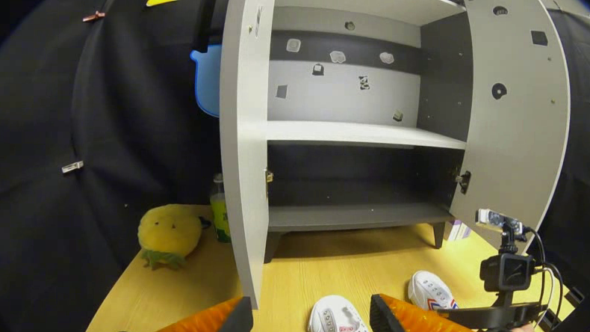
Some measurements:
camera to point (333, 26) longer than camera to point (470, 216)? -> Yes.
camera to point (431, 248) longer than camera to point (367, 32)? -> No.
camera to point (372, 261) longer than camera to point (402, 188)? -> No.
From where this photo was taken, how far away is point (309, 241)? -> About 58.8 centimetres.
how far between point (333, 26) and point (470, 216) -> About 70.6 centimetres.
